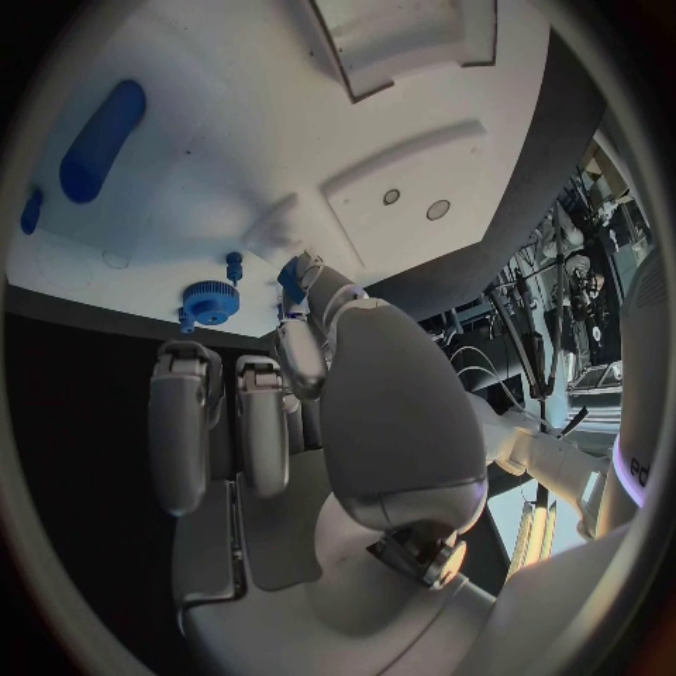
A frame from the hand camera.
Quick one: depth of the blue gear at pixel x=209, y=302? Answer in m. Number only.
0.161
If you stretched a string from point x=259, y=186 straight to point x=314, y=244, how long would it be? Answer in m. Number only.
0.060
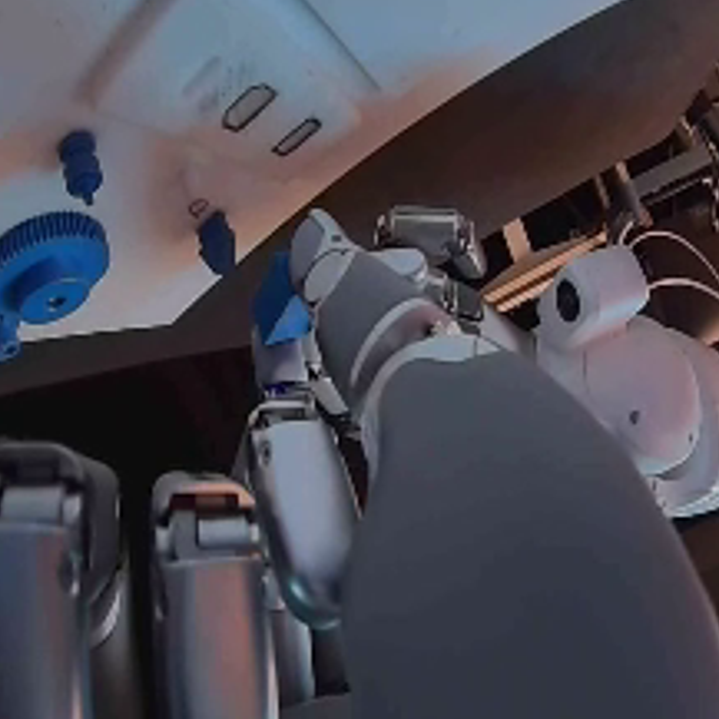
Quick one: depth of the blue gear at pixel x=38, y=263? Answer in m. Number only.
0.164
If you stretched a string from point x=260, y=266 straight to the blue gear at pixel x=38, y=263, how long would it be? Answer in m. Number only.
0.198
